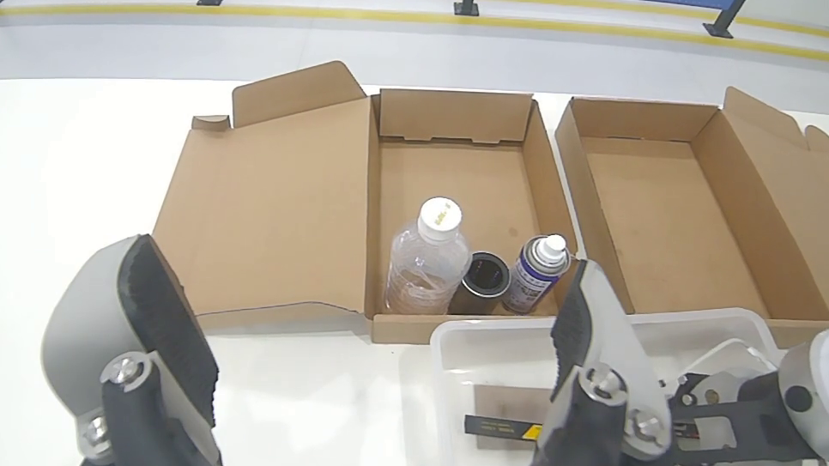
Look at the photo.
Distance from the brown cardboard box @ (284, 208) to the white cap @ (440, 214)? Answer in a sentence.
The estimated distance from the brown cardboard box @ (284, 208) to the white cap @ (440, 214) is 0.233m.
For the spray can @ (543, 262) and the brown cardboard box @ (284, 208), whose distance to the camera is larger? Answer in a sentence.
Of the spray can @ (543, 262) and the brown cardboard box @ (284, 208), the one with the larger depth is the brown cardboard box.
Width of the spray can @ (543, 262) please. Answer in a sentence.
The width of the spray can @ (543, 262) is 0.040m.
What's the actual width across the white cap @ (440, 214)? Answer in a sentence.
The true width of the white cap @ (440, 214) is 0.031m.
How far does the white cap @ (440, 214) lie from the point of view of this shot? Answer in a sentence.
The distance between the lens and the white cap @ (440, 214) is 0.298m.
